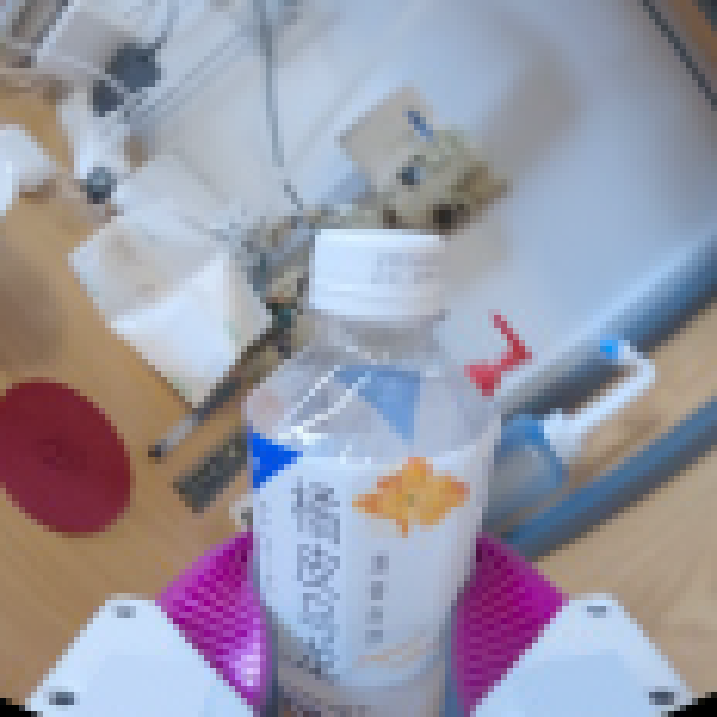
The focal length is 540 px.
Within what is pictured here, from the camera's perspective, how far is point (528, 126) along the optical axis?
0.45m

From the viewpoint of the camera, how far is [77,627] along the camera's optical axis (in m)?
0.20

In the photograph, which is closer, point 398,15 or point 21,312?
point 21,312

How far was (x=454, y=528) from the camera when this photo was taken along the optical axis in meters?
0.10

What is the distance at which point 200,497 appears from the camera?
0.32 metres

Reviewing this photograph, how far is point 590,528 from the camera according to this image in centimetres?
37.0

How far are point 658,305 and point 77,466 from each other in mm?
504

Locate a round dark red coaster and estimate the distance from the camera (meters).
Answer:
(58, 454), 0.247 meters

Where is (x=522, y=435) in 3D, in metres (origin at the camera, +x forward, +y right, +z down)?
(0.396, 0.124, 0.060)

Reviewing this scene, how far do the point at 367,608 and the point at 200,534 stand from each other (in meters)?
0.22

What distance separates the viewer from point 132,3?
1.435 ft

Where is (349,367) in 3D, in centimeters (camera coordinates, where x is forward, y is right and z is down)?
(10.3, -0.2, 0.2)

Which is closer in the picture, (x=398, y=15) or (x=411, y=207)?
(x=411, y=207)

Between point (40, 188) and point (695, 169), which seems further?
point (695, 169)

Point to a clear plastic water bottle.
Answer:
(367, 503)

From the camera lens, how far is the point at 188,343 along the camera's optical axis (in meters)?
0.33

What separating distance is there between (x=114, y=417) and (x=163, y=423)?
37 millimetres

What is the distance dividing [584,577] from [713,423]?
0.14 metres

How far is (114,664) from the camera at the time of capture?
7.9cm
